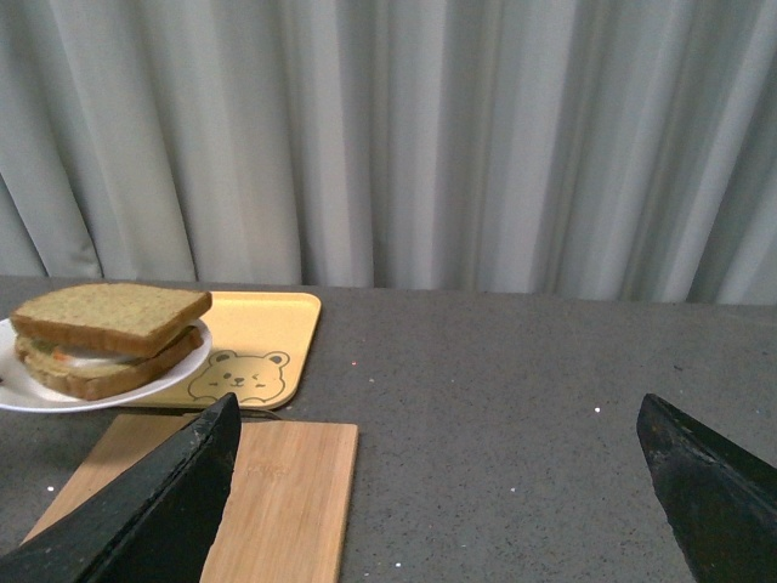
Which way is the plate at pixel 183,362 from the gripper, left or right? left
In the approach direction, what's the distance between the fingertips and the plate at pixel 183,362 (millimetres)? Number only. 275
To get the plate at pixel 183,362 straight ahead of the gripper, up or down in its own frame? down
